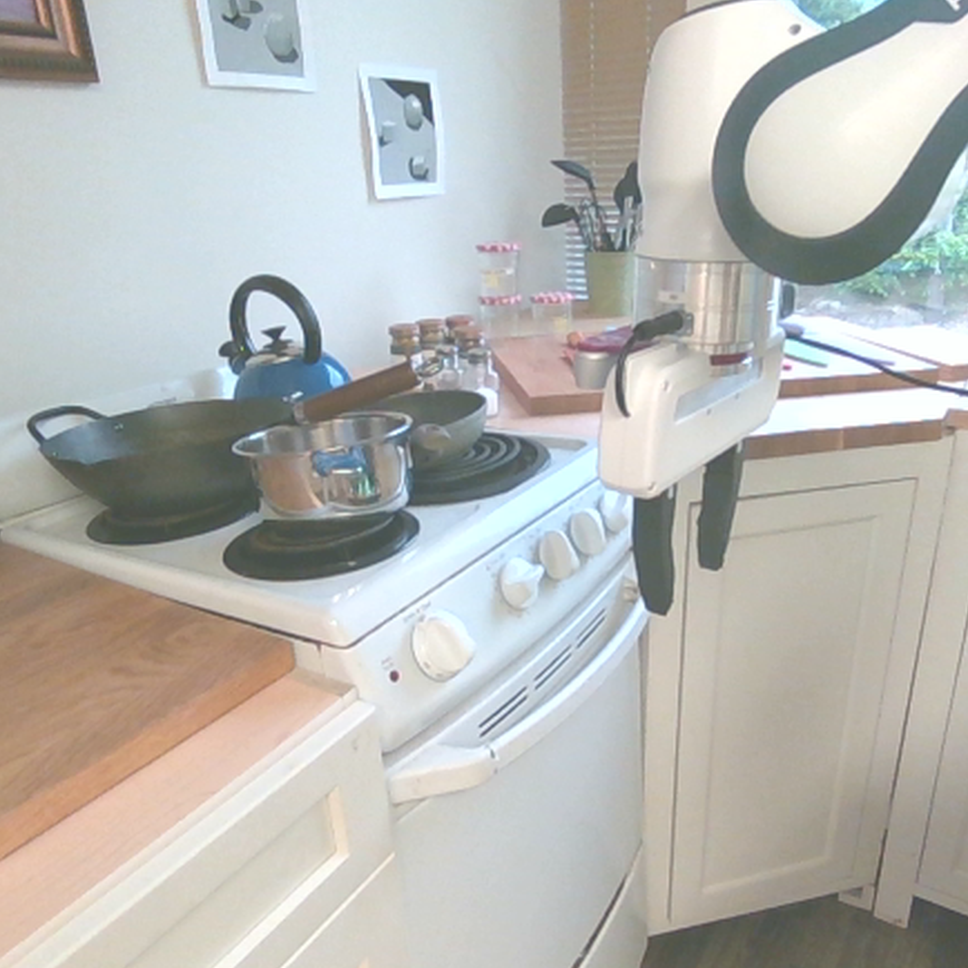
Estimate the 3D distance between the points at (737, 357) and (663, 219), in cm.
9.3
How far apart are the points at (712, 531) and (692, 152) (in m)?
0.267
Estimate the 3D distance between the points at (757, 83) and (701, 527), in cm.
32.2
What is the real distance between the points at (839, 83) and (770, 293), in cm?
15.9
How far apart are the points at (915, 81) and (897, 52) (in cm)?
1.4
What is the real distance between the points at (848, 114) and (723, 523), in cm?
31.8
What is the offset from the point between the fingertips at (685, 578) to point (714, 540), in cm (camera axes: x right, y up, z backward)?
2.6, 2.6, -2.2
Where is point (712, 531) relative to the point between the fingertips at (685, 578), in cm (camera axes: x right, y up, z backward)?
2.4, 3.3, -2.1
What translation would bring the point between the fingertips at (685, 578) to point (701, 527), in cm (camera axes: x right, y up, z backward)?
1.7, 3.6, -2.5
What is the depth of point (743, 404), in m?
0.583
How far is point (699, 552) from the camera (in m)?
0.647
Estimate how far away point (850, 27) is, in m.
0.359
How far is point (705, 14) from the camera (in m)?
0.453
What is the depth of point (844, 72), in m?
0.358
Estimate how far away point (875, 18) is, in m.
0.353
